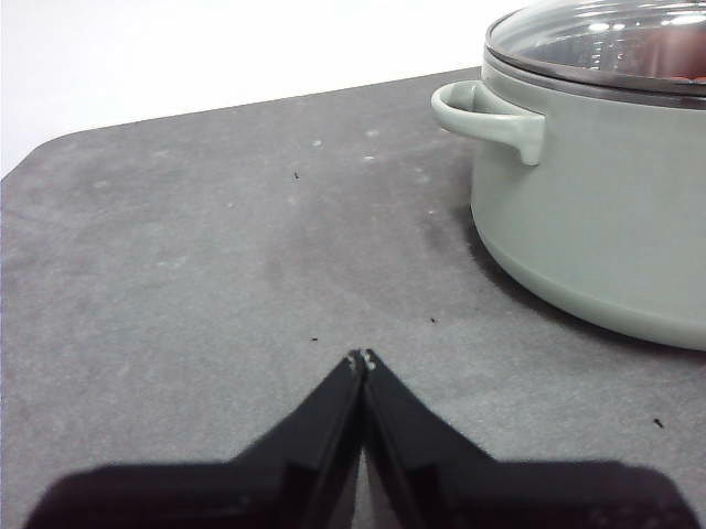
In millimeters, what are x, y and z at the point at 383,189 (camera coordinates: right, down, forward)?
(20, -70, 460)

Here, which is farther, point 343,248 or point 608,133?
point 343,248

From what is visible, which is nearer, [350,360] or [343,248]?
[350,360]

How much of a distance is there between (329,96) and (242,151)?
0.678 feet

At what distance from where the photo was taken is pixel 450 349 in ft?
0.933

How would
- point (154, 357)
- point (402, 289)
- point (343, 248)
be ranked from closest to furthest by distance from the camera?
1. point (154, 357)
2. point (402, 289)
3. point (343, 248)

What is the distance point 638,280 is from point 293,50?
0.614 metres

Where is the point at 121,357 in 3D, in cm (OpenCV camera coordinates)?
(-14.7, 5.7, 31.0)

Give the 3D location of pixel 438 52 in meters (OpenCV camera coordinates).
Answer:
(0.117, -0.322, 0.759)

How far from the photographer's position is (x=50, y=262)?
41.2 centimetres

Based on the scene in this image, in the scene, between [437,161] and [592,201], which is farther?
[437,161]

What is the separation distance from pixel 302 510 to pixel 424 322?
9.69 inches

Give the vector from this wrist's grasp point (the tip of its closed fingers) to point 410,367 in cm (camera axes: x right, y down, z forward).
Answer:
(2.8, 3.0, 14.4)

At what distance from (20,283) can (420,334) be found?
0.316 meters

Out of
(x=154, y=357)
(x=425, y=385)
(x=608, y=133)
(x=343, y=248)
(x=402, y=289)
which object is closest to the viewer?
(x=608, y=133)

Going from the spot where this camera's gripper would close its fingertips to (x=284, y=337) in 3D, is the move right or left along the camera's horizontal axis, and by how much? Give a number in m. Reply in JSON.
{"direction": "left", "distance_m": 0.047}

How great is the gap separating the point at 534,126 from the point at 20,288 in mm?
384

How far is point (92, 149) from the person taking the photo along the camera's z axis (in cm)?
63.7

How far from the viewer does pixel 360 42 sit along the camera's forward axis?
72.5 centimetres

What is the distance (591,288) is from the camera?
0.817ft

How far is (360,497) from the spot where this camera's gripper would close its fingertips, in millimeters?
115

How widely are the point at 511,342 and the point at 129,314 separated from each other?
0.251 m

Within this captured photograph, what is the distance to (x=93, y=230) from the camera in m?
0.450

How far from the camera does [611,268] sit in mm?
236

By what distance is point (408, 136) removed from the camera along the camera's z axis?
0.559 meters

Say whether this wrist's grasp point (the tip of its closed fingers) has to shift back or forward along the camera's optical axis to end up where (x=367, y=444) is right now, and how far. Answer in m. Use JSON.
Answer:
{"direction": "back", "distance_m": 0.022}

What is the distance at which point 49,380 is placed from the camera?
30.0cm
